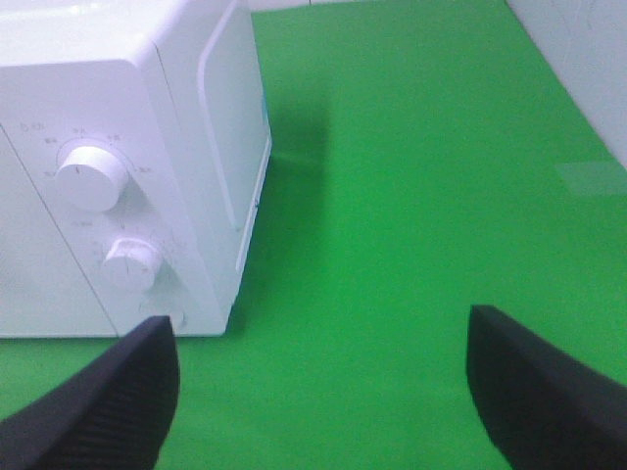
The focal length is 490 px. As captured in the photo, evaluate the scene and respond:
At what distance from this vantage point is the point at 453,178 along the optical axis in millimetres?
561

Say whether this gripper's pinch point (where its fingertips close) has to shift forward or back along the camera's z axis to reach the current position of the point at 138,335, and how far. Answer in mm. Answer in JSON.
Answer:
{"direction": "back", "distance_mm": 22}

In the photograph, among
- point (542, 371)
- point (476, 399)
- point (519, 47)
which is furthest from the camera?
point (519, 47)

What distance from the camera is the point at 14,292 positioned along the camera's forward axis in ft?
1.242

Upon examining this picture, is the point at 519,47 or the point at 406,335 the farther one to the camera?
the point at 519,47

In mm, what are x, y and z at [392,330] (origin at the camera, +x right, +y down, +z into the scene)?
(67, 96, 420)

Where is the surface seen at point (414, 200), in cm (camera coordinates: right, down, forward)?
(11.1, -1.9, 53.6)

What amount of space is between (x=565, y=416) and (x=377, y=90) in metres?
0.671

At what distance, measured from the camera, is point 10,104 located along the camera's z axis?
0.886 feet

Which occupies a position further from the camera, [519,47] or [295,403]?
[519,47]

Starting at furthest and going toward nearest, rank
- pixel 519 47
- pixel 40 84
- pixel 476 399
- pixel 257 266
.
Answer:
pixel 519 47
pixel 257 266
pixel 40 84
pixel 476 399

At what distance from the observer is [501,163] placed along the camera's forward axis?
22.71 inches

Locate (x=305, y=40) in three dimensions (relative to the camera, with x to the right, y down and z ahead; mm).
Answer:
(-15, -308, 854)

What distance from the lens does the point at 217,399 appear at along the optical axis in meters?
0.380

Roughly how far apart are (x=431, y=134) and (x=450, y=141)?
0.027 metres

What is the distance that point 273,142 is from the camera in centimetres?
62.7

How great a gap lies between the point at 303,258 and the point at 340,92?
0.328 metres

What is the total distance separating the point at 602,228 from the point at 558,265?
0.077 m

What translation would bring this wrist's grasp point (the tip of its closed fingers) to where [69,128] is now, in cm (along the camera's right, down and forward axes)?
(-13.8, -8.2, 15.8)

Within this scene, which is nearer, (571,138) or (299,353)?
(299,353)

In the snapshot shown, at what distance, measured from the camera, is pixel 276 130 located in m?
0.646

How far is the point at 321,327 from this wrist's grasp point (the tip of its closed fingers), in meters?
0.311

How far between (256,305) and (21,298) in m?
0.185

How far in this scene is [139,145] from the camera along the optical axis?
0.283 metres

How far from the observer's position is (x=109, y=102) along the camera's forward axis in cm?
26.6

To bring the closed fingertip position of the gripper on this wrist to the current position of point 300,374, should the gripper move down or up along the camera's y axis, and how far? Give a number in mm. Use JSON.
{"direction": "down", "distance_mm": 94}

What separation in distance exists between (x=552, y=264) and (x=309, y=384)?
248 millimetres
